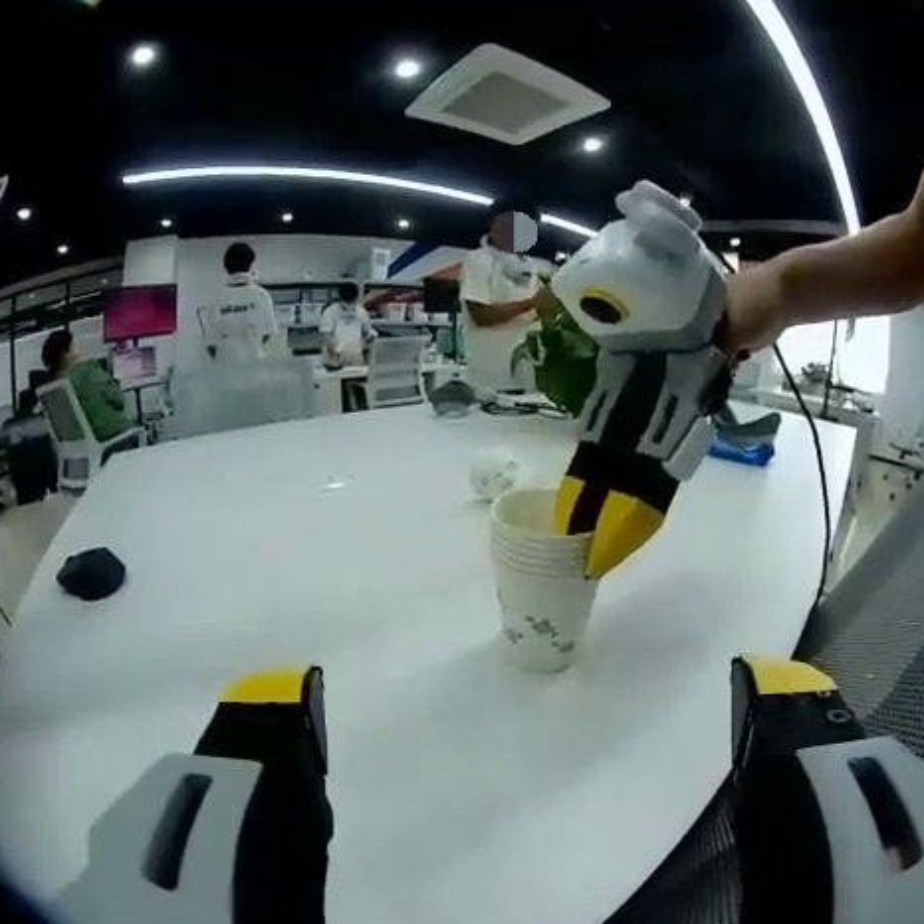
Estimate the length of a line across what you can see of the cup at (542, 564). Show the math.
Actual span ≈ 12.1 cm
Edge pixels: (535, 490), (554, 670)
Apparent span = √((554 - 535)² + (670 - 490)²) = 181 px
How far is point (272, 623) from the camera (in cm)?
27.6
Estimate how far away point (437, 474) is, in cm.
65.1
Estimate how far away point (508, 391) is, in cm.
168.2
